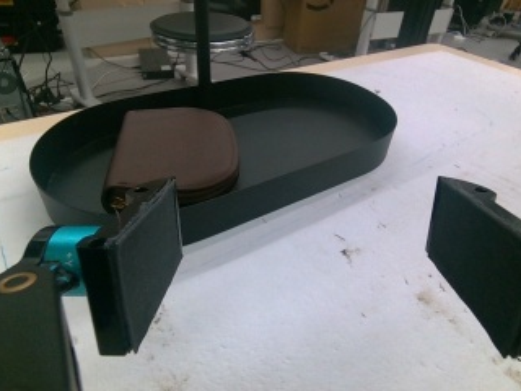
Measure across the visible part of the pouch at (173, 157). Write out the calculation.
Actual span ~ 8.5 cm
Edge pixels: (111, 160), (237, 154)
Apparent span = sqrt((237 - 111)**2 + (160 - 154)**2) = 126 px
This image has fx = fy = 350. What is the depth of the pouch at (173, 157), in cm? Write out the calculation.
Depth = focal length * actual span / apparent span = 350 * 8.5 / 126 = 23.6 cm
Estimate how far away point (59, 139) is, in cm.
25.8
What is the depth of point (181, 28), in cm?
100.7
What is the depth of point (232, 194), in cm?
21.4
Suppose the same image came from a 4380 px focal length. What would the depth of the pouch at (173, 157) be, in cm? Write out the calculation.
Depth = focal length * actual span / apparent span = 4380 * 8.5 / 126 = 295.5 cm
